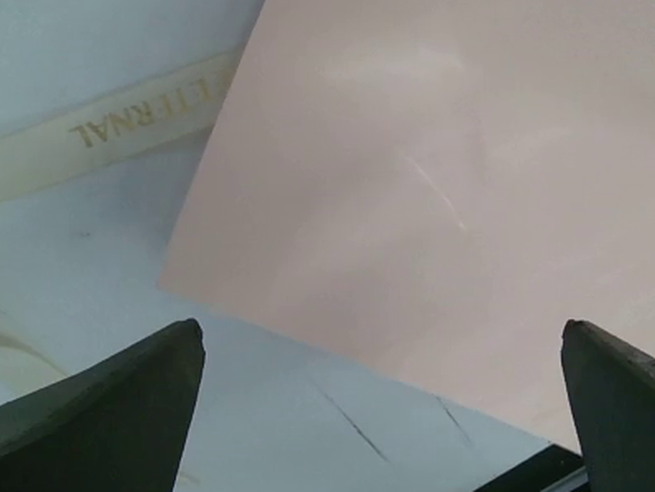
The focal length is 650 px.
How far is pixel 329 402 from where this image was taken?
0.30 m

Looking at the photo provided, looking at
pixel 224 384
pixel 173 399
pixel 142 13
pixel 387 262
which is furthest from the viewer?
pixel 224 384

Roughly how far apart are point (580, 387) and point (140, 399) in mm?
86

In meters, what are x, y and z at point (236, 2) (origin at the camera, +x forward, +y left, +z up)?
(0.238, 0.032, 0.088)

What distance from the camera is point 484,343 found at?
0.914 ft

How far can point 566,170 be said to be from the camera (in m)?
0.25

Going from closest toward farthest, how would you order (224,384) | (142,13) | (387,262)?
(142,13), (387,262), (224,384)

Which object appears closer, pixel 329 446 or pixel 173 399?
pixel 173 399

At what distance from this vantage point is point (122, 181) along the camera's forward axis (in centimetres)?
26.3

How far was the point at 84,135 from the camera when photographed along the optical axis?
25.7cm

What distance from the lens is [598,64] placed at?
0.24 meters

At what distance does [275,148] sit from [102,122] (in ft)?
0.22

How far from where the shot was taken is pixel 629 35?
0.23 meters

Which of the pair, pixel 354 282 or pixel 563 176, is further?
pixel 354 282

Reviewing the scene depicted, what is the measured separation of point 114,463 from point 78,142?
18.2 cm

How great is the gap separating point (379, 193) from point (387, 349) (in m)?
0.07

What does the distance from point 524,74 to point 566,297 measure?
9.6cm

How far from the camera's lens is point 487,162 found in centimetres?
25.1

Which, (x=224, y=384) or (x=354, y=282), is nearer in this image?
(x=354, y=282)

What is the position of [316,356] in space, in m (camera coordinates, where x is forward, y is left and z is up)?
(0.287, 0.004, -0.049)

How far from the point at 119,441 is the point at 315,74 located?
169 mm

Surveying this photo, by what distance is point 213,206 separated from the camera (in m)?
0.26

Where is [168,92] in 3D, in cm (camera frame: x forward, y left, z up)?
(25.0, 5.9, 5.7)
